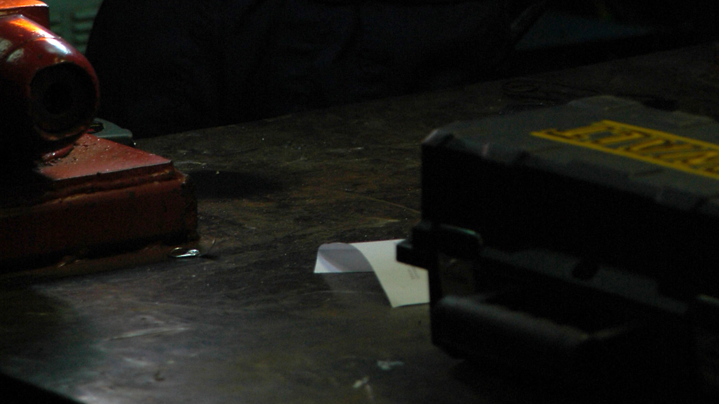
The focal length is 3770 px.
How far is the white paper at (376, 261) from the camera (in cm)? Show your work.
Opposite edges: (319, 247), (429, 295)
Real size ≈ 7.6 cm
Apparent size = √((429 − 319)² + (295 − 247)²) = 120 px
Depth = focal length × real size ÷ apparent size = 3770 × 7.6 ÷ 120 = 238.8 cm
